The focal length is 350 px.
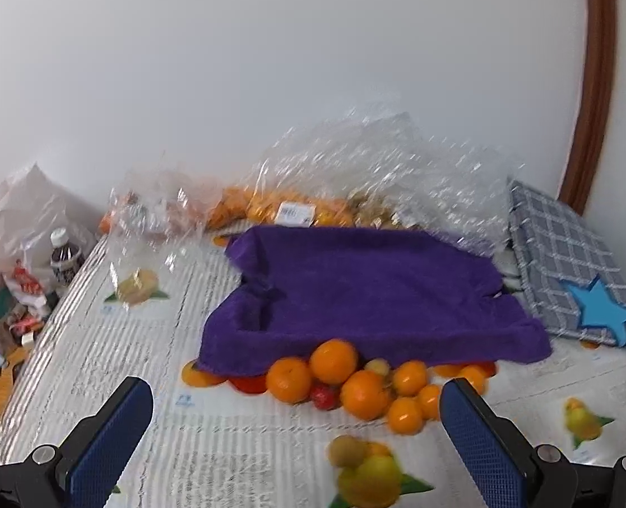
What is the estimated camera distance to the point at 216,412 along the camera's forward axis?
0.27m

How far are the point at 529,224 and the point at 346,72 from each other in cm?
39.5

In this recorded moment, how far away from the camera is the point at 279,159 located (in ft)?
1.81

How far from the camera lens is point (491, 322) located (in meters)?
0.38

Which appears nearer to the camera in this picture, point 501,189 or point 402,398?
point 402,398

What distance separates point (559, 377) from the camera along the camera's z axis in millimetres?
309

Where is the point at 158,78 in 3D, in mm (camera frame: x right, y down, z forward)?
(-261, -310, 500)

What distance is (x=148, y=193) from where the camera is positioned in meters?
0.45

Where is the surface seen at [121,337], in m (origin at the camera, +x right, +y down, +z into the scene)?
(-0.209, 0.088, 0.328)

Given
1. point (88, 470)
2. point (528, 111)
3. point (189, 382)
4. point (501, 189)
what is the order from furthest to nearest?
point (528, 111) > point (501, 189) > point (189, 382) > point (88, 470)

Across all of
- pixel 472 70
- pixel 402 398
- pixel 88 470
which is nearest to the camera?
pixel 88 470

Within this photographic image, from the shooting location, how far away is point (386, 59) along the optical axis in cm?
52.5

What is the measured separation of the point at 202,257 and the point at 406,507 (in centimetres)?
39.3

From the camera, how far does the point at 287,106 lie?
21.93 inches

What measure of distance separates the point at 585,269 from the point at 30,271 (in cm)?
95.3

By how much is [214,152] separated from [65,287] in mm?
349

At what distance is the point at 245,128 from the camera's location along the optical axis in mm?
570

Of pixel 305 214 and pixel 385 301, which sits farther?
pixel 305 214

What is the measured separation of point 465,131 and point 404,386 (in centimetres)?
52.8

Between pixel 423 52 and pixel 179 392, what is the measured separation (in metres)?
0.63

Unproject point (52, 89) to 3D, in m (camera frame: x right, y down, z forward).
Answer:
(-0.487, -0.330, 0.464)

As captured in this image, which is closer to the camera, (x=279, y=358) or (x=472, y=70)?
(x=279, y=358)

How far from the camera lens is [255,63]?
1.677 feet
